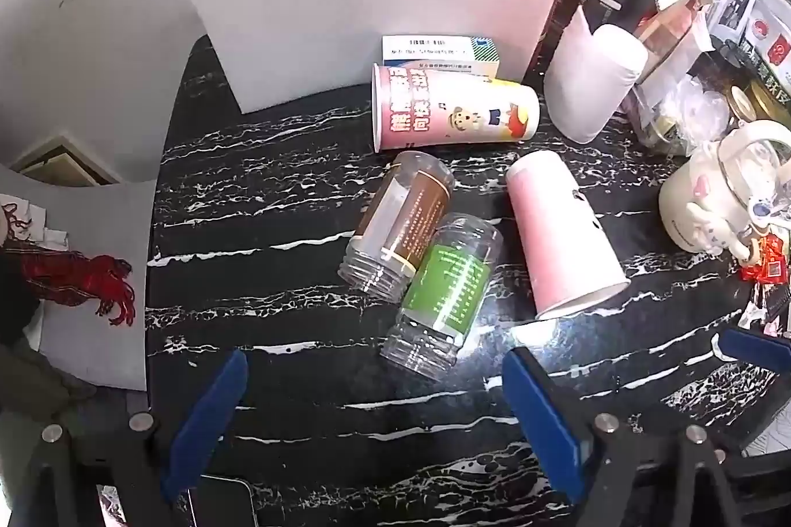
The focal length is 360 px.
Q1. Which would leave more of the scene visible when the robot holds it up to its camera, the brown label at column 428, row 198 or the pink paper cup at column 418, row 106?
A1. the brown label

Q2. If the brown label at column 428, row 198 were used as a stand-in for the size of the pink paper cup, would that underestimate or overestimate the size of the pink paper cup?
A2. underestimate

